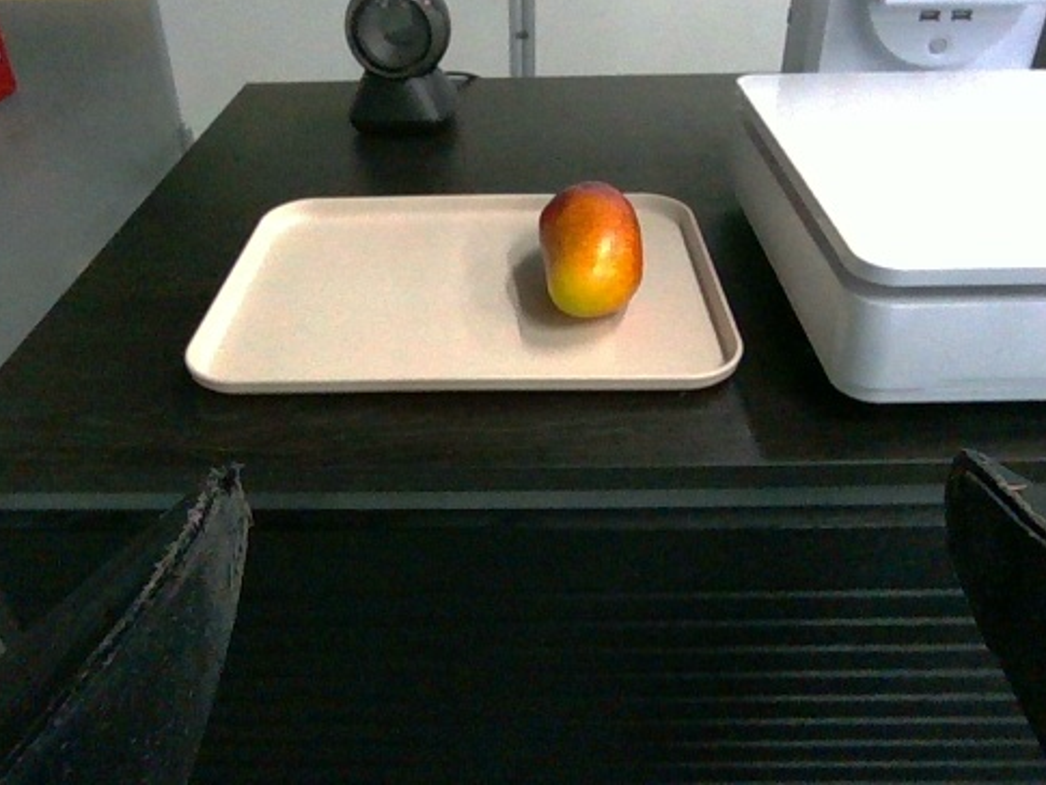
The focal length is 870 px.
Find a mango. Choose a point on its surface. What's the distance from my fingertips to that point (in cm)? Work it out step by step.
Where the fingertips would meet: pixel (592, 483), depth ≈ 10.0 cm
Mango: pixel (589, 251), depth ≈ 48.3 cm
Forward = object depth - fingertip depth = 48.3 - 10.0 = 38.3 cm
Right of the fingertips ≈ 3.2 cm
Down from the fingertips ≈ -4.3 cm
Total distance = sqrt(forward^2 + right^2 + down^2) = sqrt(38.3^2 + 3.2^2 + (-4.3)^2) = 38.7 cm
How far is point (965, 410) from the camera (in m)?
0.42
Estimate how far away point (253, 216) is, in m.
0.64
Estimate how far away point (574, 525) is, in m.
0.41
